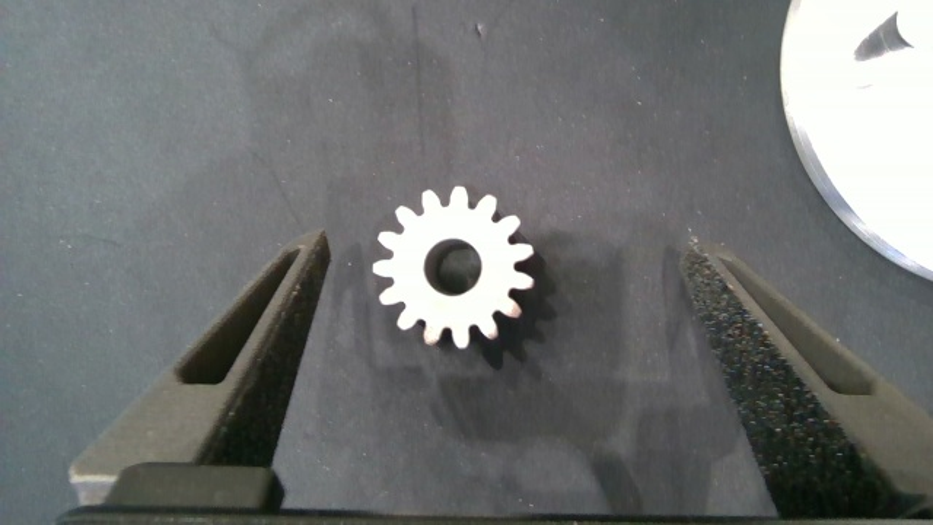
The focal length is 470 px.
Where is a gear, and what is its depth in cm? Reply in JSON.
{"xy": [452, 225], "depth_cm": 12.5}
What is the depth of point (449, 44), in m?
0.149
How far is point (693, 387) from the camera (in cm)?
14.3
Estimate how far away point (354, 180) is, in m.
0.150
